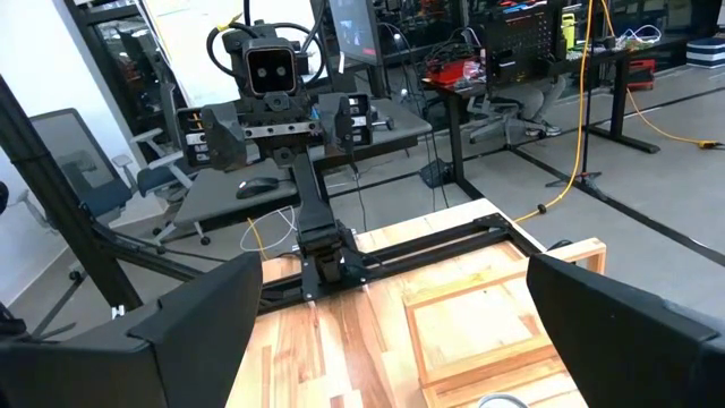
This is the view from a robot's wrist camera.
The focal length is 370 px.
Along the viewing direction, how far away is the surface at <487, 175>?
111.5 in

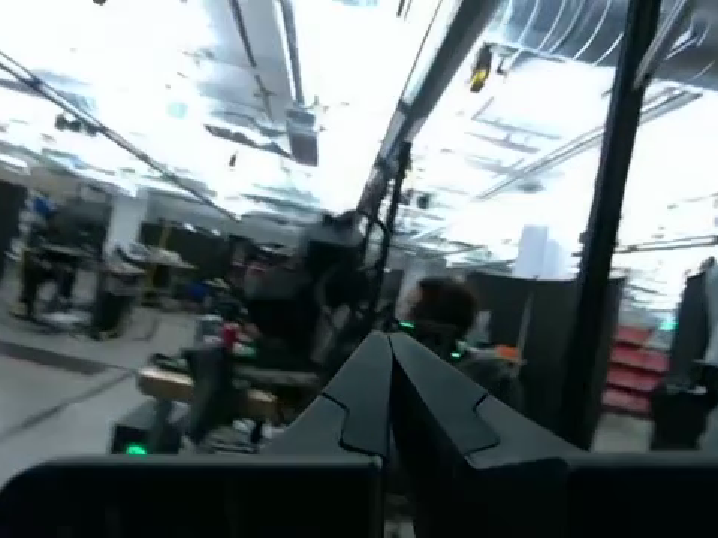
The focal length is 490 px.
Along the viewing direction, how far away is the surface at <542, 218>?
206.0 in

